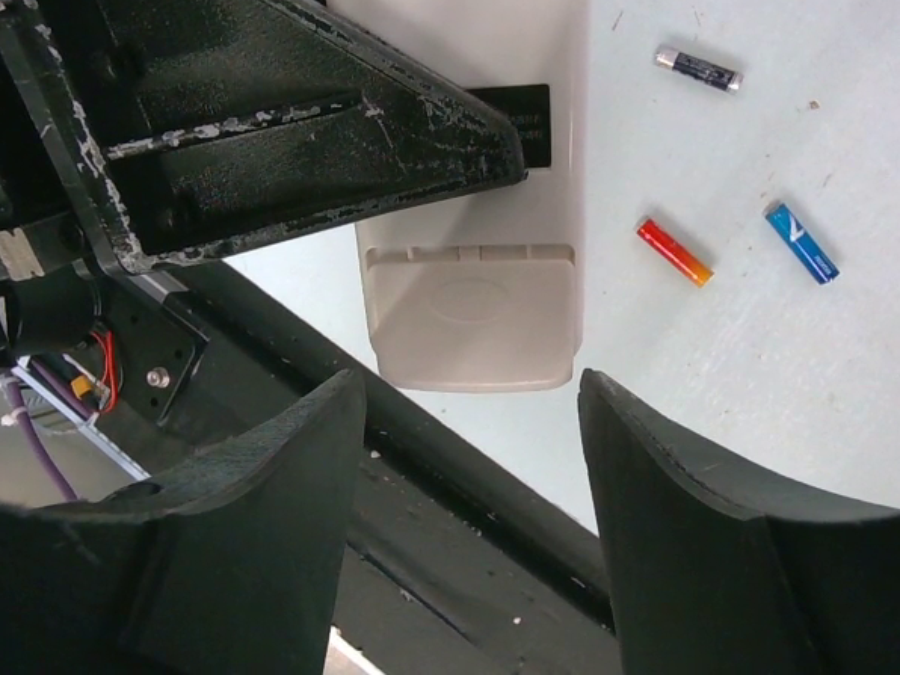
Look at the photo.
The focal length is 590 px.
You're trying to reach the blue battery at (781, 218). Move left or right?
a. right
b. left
a. right
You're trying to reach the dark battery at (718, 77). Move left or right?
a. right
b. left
a. right
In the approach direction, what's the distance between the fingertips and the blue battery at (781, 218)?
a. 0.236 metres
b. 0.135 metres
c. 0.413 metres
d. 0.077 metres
b. 0.135 metres
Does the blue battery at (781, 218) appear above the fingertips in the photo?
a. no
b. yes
b. yes
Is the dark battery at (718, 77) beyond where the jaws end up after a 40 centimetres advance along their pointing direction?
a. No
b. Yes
a. No
